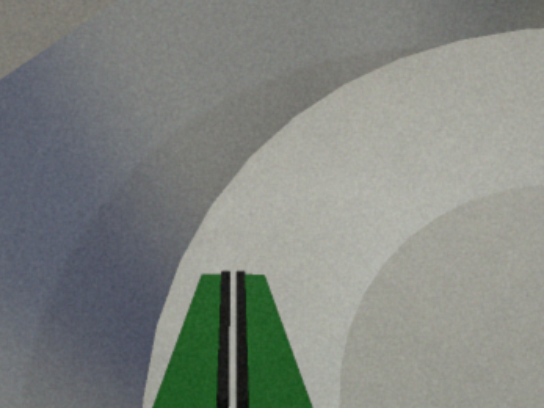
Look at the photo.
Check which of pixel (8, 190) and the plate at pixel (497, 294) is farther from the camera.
Pixel (8, 190).

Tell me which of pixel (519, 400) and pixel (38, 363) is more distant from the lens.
Pixel (38, 363).

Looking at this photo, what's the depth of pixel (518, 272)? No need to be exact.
About 15 centimetres.

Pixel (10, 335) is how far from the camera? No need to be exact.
About 16 centimetres.

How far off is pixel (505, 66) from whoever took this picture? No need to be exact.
About 17 centimetres.

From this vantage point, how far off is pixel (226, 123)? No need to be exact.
About 19 centimetres.

